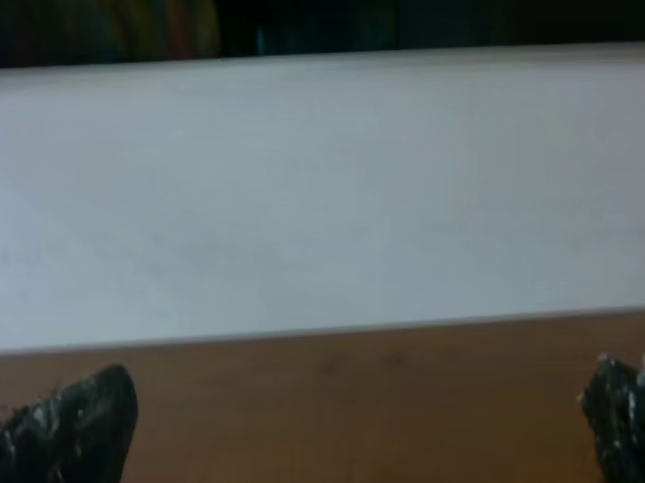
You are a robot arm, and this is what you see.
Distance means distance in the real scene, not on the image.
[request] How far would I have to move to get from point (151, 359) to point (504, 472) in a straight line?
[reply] around 0.459m
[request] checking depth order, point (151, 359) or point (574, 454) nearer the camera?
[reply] point (574, 454)
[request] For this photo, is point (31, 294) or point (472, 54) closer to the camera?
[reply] point (472, 54)
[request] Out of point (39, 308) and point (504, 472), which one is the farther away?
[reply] point (39, 308)
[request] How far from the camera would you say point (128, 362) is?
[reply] around 0.621m
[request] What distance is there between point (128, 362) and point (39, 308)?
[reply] around 0.149m
